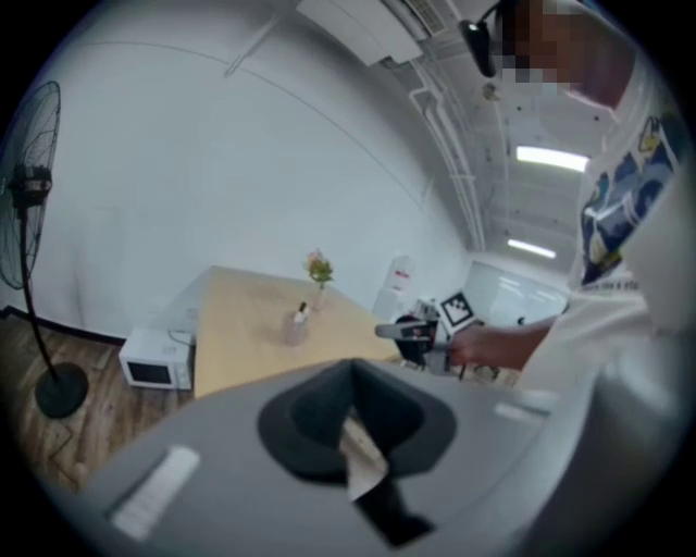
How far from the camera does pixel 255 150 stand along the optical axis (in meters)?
0.853

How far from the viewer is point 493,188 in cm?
264.8

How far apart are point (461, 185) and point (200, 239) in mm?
3317

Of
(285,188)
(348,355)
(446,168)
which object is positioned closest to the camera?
(348,355)

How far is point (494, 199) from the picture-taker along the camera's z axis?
9.597ft

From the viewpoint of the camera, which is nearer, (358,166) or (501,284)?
(358,166)

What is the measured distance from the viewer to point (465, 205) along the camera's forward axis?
8.538ft

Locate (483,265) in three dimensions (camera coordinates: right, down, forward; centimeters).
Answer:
(453.5, -39.5, 465.4)

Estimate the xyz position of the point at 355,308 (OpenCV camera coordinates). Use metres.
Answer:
(0.039, 0.216, 1.135)

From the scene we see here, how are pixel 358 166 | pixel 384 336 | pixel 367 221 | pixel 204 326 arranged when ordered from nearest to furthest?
pixel 384 336 → pixel 204 326 → pixel 358 166 → pixel 367 221

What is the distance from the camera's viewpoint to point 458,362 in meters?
0.257

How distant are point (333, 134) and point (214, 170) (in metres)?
0.980

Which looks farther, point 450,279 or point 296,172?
point 450,279

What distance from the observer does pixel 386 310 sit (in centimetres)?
207.3

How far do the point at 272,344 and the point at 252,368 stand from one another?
4.85 inches

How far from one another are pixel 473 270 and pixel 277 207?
6.116 meters

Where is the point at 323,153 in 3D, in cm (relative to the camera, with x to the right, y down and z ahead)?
(-21.4, -102.2, 115.7)

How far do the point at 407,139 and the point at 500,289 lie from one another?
521.2 cm

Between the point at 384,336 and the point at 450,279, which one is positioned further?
the point at 450,279

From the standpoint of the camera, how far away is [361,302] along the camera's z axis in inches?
79.79

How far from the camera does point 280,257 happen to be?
122.1 centimetres

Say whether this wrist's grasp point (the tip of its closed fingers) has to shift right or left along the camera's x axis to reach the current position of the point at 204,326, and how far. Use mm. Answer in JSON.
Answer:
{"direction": "left", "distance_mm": 449}

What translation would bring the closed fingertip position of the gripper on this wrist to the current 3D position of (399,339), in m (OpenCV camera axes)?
(0.098, 0.079, 0.218)

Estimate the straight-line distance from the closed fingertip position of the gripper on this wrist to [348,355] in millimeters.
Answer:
504

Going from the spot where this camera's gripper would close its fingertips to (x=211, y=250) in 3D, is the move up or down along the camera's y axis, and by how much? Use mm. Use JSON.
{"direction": "up", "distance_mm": 232}

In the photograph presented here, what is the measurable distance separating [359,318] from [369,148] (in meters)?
1.618

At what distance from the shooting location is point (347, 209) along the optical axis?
147.9cm
